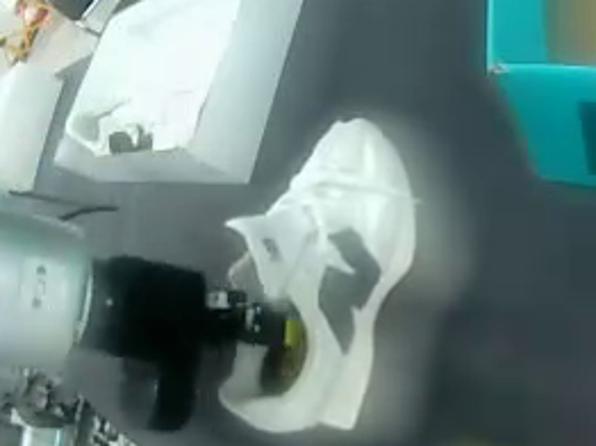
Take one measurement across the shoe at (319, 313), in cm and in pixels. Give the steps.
Actual size ≈ 24.7 cm
Edges: (316, 421), (324, 136)
Size in the image = sqrt((324 - 316)^2 + (421 - 136)^2) = 285 px
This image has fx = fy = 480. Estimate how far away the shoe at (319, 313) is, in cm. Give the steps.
Depth = focal length * actual size / size in the image = 480 * 24.7 / 285 = 41.6 cm
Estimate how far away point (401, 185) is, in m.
0.40
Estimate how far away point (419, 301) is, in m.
0.40
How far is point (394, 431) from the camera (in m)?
0.39
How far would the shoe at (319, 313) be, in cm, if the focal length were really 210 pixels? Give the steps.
Depth = focal length * actual size / size in the image = 210 * 24.7 / 285 = 18.2 cm
